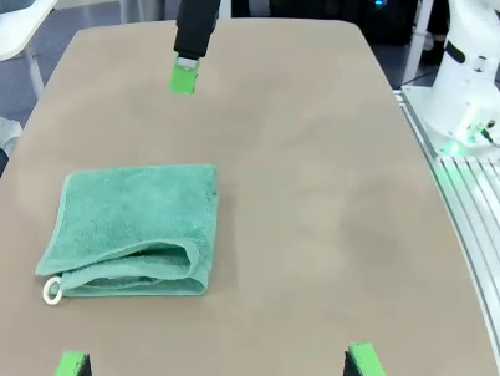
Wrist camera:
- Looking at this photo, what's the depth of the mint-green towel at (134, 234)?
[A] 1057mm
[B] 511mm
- B
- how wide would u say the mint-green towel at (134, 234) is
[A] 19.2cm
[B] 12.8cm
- A
